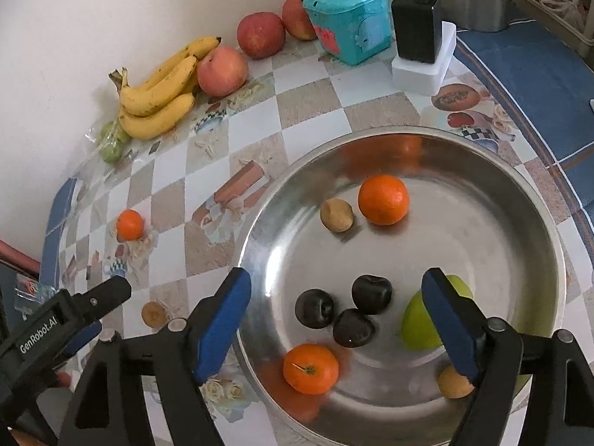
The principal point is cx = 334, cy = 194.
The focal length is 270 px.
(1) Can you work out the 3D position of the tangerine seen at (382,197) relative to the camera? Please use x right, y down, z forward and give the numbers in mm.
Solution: (32, -3, 177)
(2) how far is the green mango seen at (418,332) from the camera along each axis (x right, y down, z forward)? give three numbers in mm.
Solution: (50, 78, 139)
